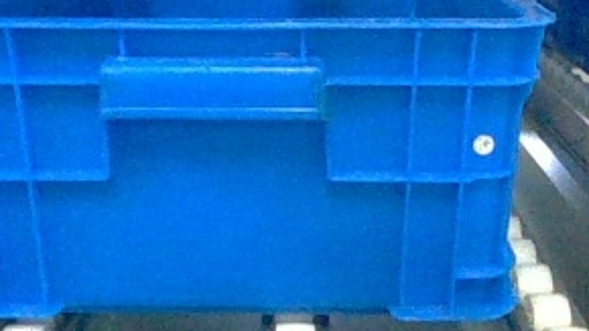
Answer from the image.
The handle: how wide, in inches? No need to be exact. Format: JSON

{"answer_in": 1}

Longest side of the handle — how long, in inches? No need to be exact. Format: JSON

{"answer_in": 4}

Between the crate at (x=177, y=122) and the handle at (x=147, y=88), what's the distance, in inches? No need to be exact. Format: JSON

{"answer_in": 1}

